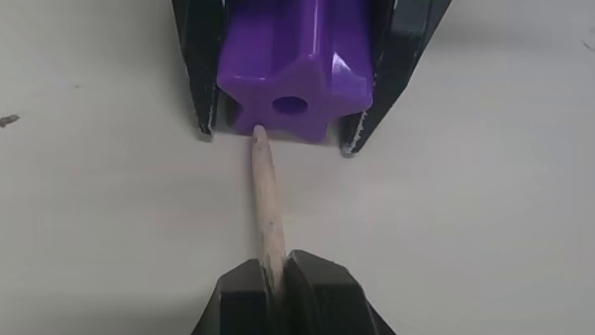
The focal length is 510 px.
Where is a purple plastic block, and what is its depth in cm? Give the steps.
Pixel: (296, 65)
Endpoints: (225, 42), (369, 42)
Size in the image = 369 - 225 = 144 px
True size ≈ 2.7 cm
Distance from the camera = focal length · true size / size in the image = 510 · 2.7 / 144 = 9.6 cm
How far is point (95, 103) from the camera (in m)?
0.115
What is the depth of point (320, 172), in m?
0.111
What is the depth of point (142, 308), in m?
0.099
